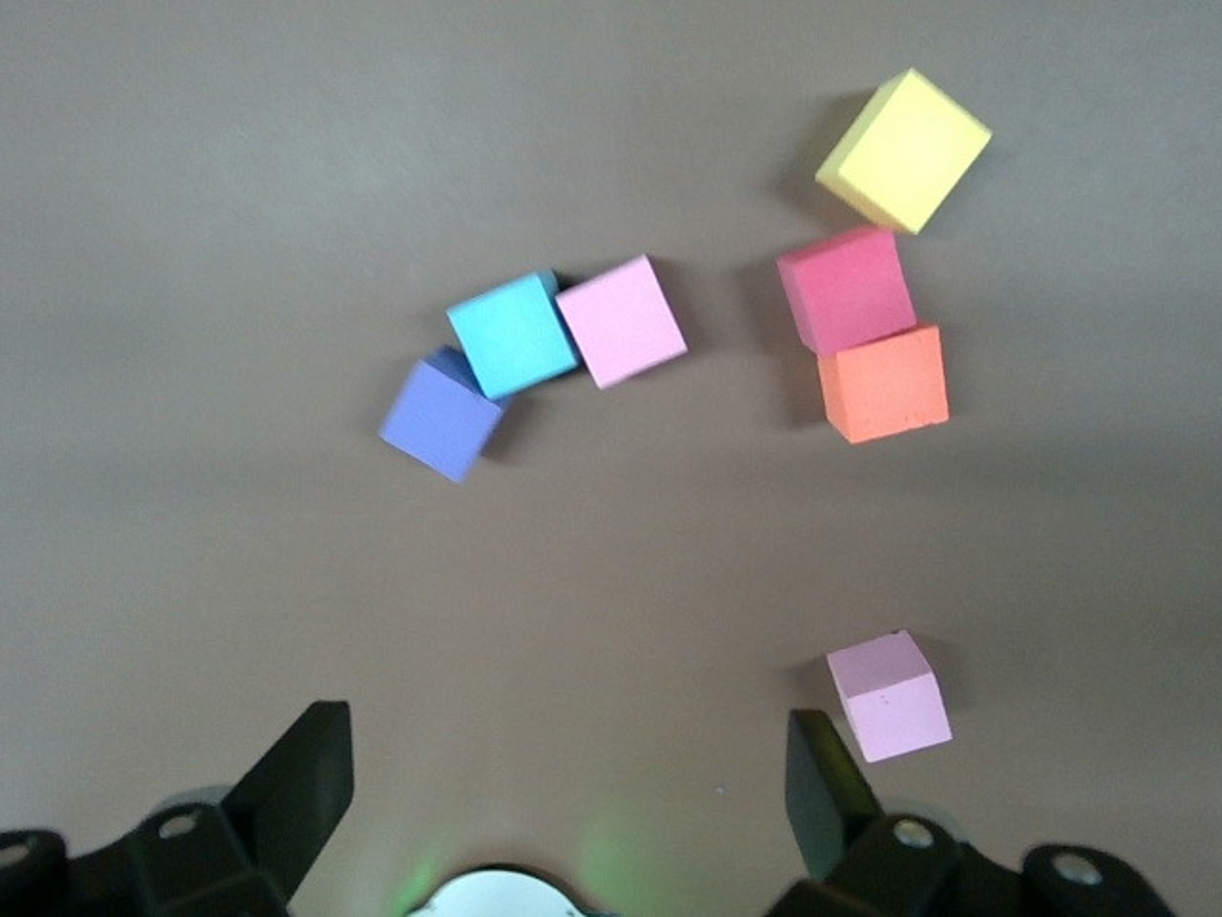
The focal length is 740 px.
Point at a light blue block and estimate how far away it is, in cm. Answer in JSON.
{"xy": [510, 329], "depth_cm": 44.9}
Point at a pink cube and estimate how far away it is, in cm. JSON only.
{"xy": [625, 333], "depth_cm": 44.5}
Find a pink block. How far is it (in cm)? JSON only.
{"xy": [884, 677], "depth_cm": 52.7}
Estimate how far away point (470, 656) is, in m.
0.591
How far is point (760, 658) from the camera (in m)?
0.581
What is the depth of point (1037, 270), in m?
0.484
